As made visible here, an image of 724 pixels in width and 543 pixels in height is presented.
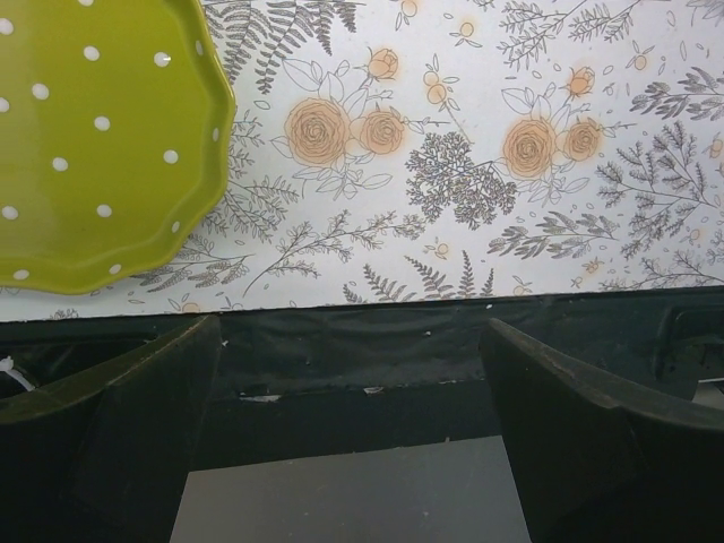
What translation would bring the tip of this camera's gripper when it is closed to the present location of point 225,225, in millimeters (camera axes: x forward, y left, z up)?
(127, 78, 49)

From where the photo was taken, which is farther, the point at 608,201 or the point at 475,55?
the point at 608,201

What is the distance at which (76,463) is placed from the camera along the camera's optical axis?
7.4cm

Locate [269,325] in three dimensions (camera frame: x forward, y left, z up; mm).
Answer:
(302, 57, -34)

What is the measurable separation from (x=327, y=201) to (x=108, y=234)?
131mm

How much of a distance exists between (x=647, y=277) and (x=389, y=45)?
27.6 cm

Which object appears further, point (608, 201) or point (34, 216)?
point (608, 201)

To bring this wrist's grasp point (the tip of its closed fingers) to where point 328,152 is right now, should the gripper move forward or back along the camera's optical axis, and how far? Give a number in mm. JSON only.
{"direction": "forward", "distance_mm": 127}

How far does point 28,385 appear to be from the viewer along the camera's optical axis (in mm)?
265

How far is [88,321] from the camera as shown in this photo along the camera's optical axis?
0.903 feet

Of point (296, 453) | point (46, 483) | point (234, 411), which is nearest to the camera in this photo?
point (46, 483)

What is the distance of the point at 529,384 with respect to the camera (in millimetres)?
110

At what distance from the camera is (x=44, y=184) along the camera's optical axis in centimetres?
24.1

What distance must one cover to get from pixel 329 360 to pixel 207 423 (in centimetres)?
9.7

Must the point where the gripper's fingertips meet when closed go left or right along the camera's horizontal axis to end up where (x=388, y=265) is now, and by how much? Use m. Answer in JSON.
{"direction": "right", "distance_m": 0.026}

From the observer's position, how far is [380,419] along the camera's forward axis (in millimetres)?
342

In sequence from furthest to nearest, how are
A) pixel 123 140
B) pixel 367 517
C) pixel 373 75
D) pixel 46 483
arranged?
pixel 367 517 → pixel 373 75 → pixel 123 140 → pixel 46 483

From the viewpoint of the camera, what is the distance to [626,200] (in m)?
0.333

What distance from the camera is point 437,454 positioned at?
364 millimetres

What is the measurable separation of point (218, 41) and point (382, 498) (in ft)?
1.155

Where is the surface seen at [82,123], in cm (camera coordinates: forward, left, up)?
(23.6, 14.6, 8.2)

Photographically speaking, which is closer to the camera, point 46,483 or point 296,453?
point 46,483

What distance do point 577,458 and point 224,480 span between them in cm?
30.3

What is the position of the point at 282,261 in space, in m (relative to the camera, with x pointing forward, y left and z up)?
(0.290, 0.046, 0.009)

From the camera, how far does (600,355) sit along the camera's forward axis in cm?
37.2

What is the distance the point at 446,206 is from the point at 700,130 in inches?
8.22

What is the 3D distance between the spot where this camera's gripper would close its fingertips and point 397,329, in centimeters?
17.9
